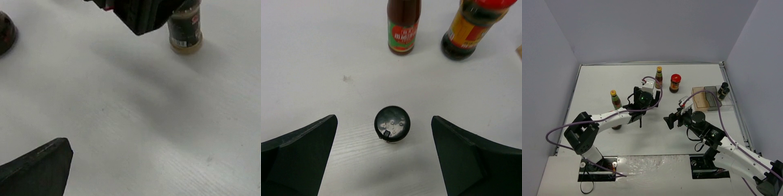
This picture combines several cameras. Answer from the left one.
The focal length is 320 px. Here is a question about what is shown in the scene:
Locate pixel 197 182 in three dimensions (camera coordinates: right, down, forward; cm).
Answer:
(6.5, 8.3, 30.5)

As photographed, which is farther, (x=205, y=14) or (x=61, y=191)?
(x=205, y=14)

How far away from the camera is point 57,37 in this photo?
420mm

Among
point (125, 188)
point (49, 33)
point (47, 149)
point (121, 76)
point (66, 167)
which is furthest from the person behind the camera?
point (49, 33)

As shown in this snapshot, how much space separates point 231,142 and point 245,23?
0.15 m

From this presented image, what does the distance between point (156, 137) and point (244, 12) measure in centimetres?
18.7

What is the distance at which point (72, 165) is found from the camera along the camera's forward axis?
34.1 centimetres

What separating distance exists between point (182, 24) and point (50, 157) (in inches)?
9.09

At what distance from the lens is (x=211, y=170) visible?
307 millimetres

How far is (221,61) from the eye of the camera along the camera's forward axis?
355 mm

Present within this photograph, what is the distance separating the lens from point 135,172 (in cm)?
32.4

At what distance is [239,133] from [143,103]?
10.8 cm

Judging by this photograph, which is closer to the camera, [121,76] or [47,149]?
[47,149]

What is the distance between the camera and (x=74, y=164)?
34.1cm

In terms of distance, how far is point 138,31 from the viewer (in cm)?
20.9

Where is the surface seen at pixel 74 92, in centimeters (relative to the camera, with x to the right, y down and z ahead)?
(-6.3, -0.6, 37.9)

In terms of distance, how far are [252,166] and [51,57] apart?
0.27m

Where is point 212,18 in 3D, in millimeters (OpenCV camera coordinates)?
(101, -98, 383)

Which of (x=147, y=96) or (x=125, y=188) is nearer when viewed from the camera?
(x=125, y=188)

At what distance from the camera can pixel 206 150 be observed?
317mm

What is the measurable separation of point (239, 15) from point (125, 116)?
184 mm

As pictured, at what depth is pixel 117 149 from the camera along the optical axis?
0.34m

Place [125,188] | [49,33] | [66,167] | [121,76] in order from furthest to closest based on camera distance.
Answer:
[49,33], [121,76], [125,188], [66,167]
